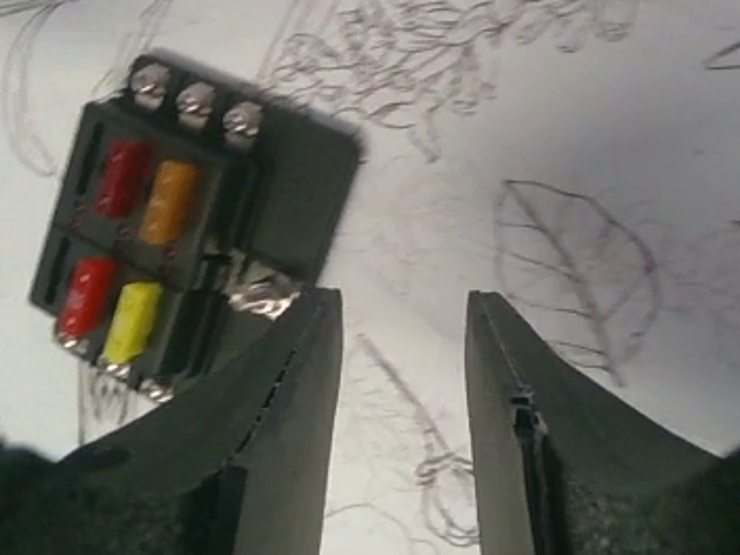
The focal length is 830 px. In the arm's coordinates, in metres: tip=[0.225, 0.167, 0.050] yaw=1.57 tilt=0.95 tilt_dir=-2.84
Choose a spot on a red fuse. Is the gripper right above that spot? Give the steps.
Red fuse: pixel (129, 154)
Spot straight below the gripper: (466, 290)
Gap right in the picture ≈ -0.074 m
Gap up in the picture ≈ 0.032 m
Picture right, in the arm's axes = (cos(yaw), sin(yaw)) = (cos(1.57), sin(1.57)) = (0.001, 1.000)
Picture up, in the arm's axes = (-sin(yaw), cos(yaw)) = (-1.000, 0.001)
Move = gap right * picture right + gap up * picture up = -0.074 * (0.001, 1.000) + 0.032 * (-1.000, 0.001) = (-0.032, -0.074) m
Goal = tip + move = (0.225, 0.167) + (-0.032, -0.074) = (0.193, 0.093) m
Length of the move = sqrt((-0.032)^2 + (-0.074)^2) = 0.081 m
Lined up (within 0.02 m)? 0.081 >= 0.02, so no
